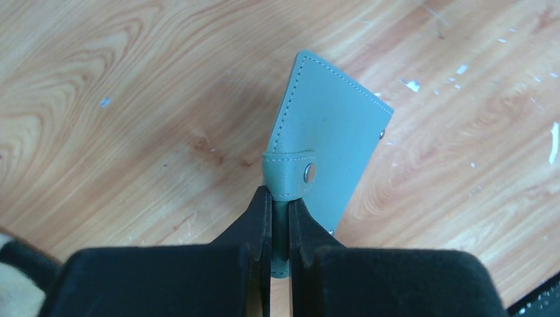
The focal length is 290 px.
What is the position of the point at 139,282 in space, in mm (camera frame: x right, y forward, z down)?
(-16, 31, 13)

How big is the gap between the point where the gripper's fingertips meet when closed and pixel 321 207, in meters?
0.03

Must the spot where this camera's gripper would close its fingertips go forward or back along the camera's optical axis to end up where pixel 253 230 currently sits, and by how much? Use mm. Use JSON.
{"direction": "back", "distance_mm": 58}

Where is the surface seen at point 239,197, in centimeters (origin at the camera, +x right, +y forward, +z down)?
(-3.6, 22.5, 2.8)

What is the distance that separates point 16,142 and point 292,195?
0.21 metres

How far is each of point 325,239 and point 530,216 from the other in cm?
26.4

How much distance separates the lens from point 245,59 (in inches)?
8.19

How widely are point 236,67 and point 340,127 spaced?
0.10 metres

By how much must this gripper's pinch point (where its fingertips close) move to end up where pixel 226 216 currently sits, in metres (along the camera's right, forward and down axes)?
(-0.046, 0.078, 0.025)

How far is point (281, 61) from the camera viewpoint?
0.690 feet

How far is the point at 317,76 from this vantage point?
12.5cm

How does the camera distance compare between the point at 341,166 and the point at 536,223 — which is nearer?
the point at 341,166

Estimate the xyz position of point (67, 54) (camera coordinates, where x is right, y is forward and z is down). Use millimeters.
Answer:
(-153, 198, -75)

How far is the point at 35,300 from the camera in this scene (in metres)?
0.21

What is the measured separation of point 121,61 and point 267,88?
105 millimetres

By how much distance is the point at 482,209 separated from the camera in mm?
244

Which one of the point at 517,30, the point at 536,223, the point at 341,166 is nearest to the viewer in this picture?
the point at 341,166

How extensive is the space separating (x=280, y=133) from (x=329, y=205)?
0.06 metres

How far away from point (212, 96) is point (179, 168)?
0.196 feet

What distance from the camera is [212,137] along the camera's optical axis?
216 mm

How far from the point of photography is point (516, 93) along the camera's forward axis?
9.01 inches

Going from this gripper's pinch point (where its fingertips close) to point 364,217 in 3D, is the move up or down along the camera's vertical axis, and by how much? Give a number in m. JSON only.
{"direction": "down", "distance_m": 0.028}

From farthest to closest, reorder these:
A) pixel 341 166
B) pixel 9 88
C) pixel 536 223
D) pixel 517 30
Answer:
pixel 536 223
pixel 517 30
pixel 9 88
pixel 341 166

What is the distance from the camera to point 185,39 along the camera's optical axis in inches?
7.97

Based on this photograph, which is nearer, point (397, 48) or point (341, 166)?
point (341, 166)

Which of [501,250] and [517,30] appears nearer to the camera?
[517,30]

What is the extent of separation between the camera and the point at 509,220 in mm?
248
